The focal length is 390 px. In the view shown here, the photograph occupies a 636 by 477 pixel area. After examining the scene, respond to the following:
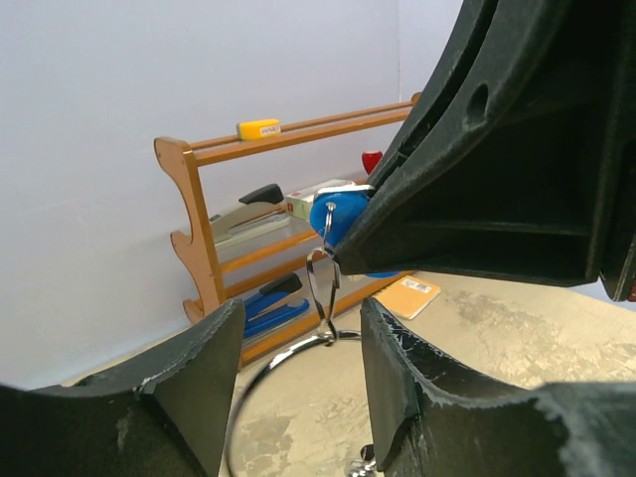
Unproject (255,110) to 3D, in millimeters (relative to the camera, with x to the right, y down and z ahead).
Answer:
(-113, -220, 648)

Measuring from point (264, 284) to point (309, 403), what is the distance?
0.835ft

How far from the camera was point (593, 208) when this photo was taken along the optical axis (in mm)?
88

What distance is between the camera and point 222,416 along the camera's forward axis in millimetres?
112

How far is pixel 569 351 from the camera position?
0.50 meters

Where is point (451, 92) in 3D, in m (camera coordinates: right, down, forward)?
(0.033, -0.038, 0.098)

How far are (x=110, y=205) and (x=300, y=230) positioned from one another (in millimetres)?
275

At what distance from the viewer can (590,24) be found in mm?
67

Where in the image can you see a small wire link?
(313, 283)

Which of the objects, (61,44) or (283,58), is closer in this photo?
(61,44)

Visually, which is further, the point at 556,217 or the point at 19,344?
the point at 19,344

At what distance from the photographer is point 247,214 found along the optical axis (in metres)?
0.55

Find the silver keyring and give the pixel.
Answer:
[276, 359]

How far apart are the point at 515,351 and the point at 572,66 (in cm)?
51.8

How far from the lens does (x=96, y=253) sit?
557 millimetres

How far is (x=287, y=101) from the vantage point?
678 mm

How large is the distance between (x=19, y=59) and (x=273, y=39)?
0.35 meters

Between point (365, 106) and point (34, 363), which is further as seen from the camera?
point (365, 106)

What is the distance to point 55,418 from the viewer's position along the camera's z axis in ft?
0.14
